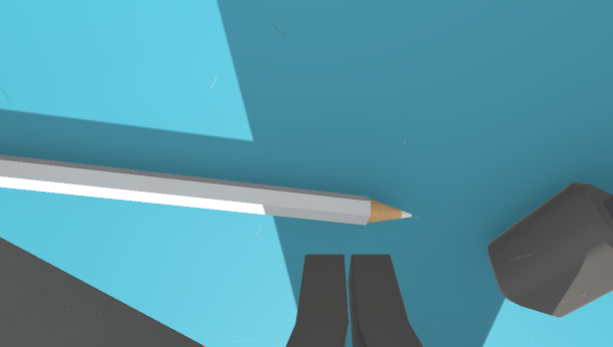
Query: Hey, which is nearer the camera, the pencil near column 154, row 188 or point column 213, row 41?
Result: point column 213, row 41
Query: The pencil near column 154, row 188 is how far from the charger near column 584, row 244 in centimeters? Digits only.
Result: 11.8
Query: Camera-to-charger near column 584, row 244 range in centimeters? Digits only.
Result: 12.6
Query: What's the camera depth reading for point column 93, row 144 in centimeters? Digits only.
Result: 12.7
Query: Find the depth of point column 247, row 142. (in centimeters) Digits only.
Result: 12.7
